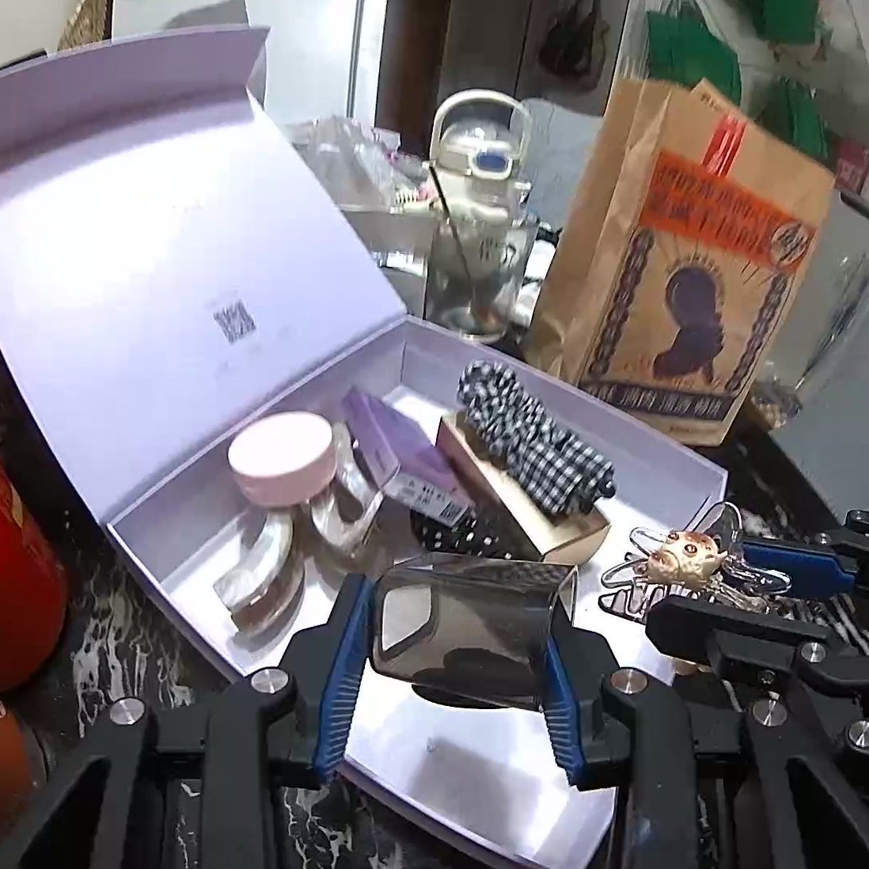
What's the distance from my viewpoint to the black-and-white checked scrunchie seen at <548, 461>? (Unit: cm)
22.1
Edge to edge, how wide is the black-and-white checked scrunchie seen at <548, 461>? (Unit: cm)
3.4
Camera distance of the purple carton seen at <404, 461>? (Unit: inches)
8.4
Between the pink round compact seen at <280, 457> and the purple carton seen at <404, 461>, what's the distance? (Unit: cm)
5.5
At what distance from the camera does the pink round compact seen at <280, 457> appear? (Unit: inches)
8.0
